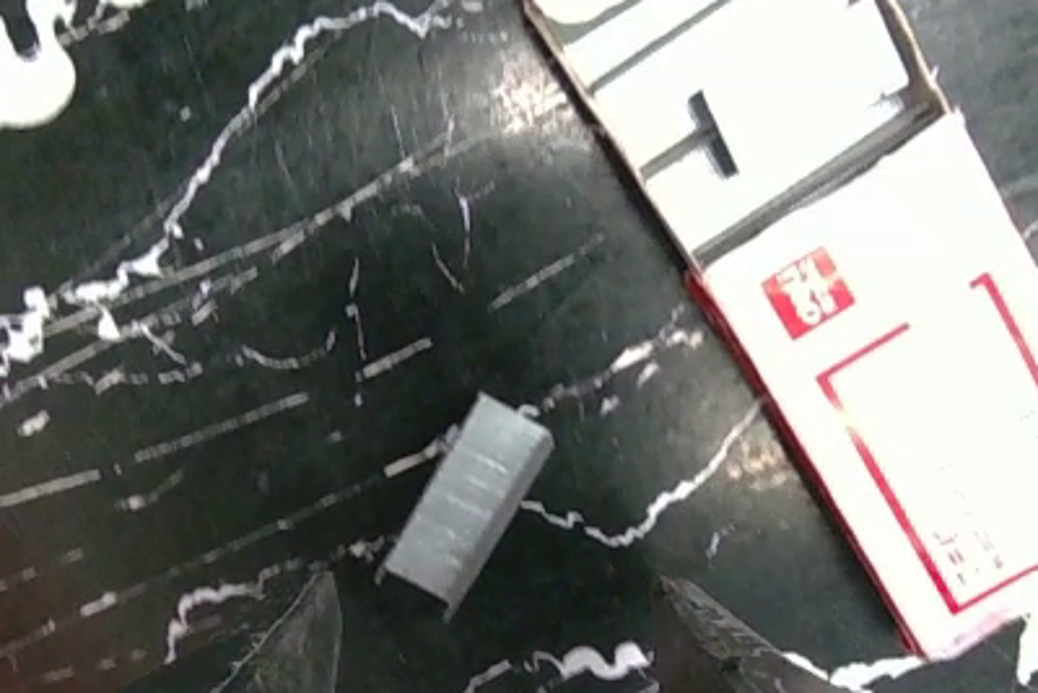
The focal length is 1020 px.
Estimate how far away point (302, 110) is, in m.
0.141
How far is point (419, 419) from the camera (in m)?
0.153
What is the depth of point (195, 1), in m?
0.138
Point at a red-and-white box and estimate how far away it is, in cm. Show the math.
Location: (722, 24)
Opposite edges: (720, 320), (982, 161)
Size in pixels = sqrt((982 - 720)^2 + (320 - 161)^2) = 306 px
Physical size: about 3.9 cm
Depth = focal length * physical size / size in pixels = 1020 * 3.9 / 306 = 13.0 cm
